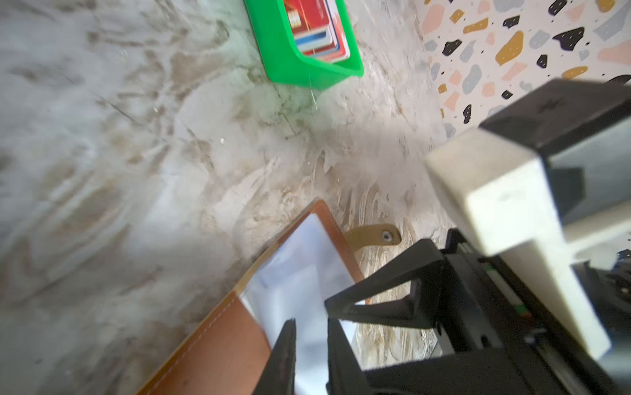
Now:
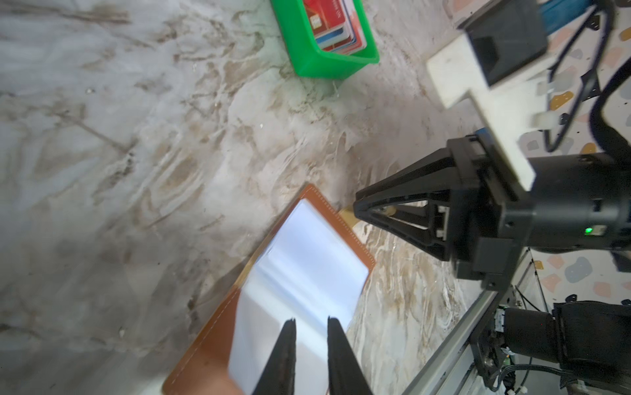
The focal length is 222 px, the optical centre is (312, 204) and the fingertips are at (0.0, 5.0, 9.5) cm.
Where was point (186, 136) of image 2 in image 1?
[103, 153]
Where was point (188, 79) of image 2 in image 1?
[111, 70]
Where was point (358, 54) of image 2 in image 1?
[341, 63]
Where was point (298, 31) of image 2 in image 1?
[274, 28]
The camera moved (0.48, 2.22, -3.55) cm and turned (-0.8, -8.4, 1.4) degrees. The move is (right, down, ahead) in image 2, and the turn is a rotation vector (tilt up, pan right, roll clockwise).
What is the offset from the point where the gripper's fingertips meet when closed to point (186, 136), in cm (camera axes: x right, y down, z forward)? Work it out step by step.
In image 1: (103, 153)
Lens distortion: small
Corrected for the turn = (103, 153) rotated by (0.8, 8.4, -1.4) degrees = (156, 160)
Shift in x = 156 - 186 = -30 px
Pixels from centre = 156 - 312 = -156 px
Depth = (focal length * move right - pixels from centre * move ahead) / shift = (222 * 0.48 - (-156) * (-3.55)) / (-30) = (106.56 - 553.8) / (-30) = -447.24 / (-30) = 14.9 cm
Right of the camera ~ -8.5 cm
Down from the camera ~ -4.3 cm
From the fingertips = (right, down, depth) - fingertips = (-8.5, -4.3, 14.9) - (0.0, 5.0, 9.5) = (-8.5, -9.3, 5.4) cm
Would the fingertips close on that exact spot? no
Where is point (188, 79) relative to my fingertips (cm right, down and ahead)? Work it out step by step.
In image 1: (111, 70)
Lens distortion: small
Corrected for the turn = (111, 70) rotated by (0.8, 8.4, -1.4) degrees = (160, 85)
Shift in x = 160 - 188 = -28 px
Pixels from centre = 160 - 312 = -152 px
Depth = (focal length * move right - pixels from centre * move ahead) / shift = (222 * 0.48 - (-152) * (-3.55)) / (-28) = (106.56 - 539.6) / (-28) = -433.04 / (-28) = 15.5 cm
Right of the camera ~ -8.7 cm
Down from the camera ~ -8.2 cm
From the fingertips = (right, down, depth) - fingertips = (-8.7, -8.2, 15.5) - (0.0, 5.0, 9.5) = (-8.7, -13.2, 6.0) cm
Would the fingertips close on that exact spot? no
